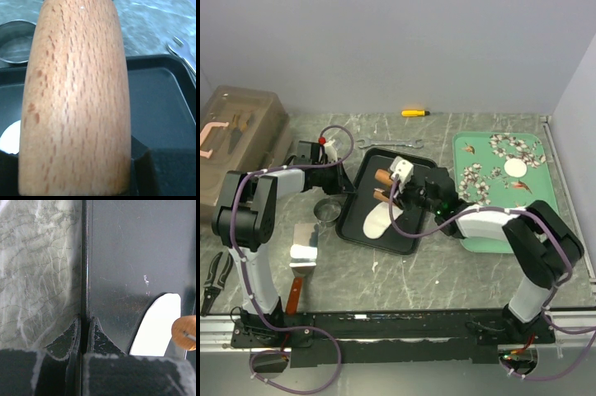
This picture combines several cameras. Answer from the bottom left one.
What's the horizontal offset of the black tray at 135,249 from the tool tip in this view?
Best guess: 4.5 centimetres to the right.
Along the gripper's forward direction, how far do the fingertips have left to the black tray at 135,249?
Close to 7.1 centimetres.
